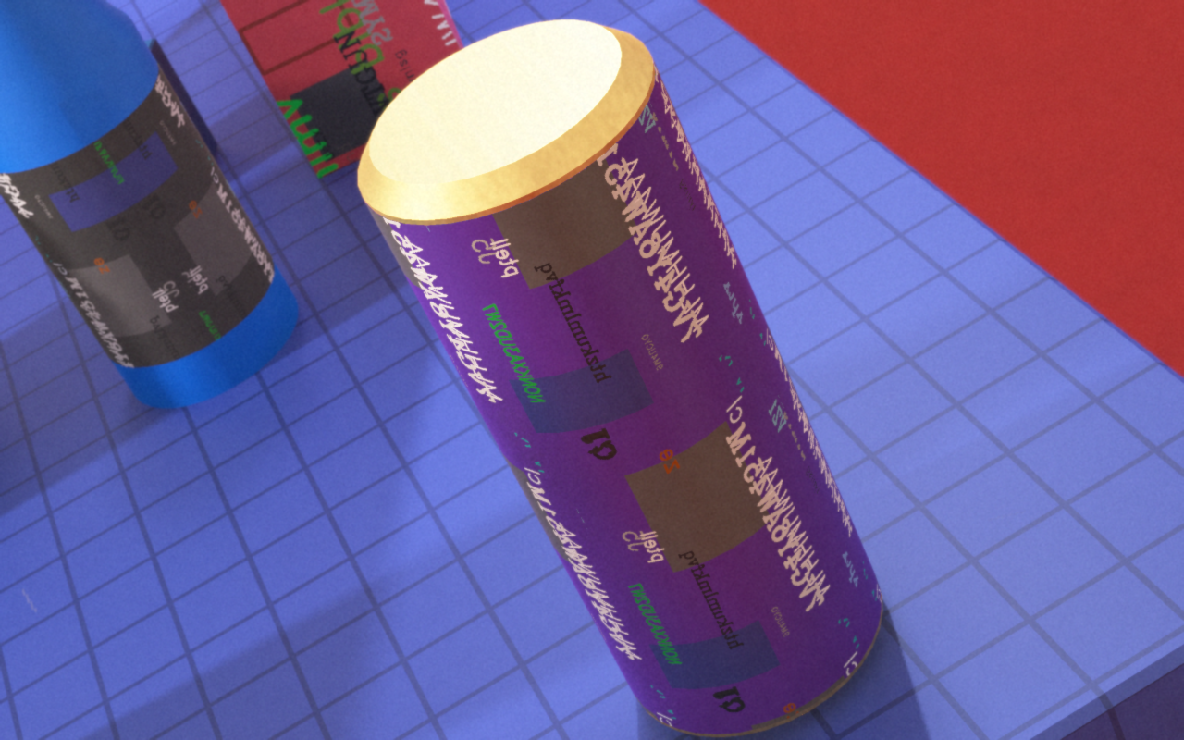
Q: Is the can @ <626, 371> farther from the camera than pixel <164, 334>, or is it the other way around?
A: pixel <164, 334>
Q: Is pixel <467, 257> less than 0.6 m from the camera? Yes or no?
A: Yes.
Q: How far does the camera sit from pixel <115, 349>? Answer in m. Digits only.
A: 0.579
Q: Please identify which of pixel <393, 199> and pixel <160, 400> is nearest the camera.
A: pixel <393, 199>
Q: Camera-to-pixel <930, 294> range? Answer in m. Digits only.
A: 0.498
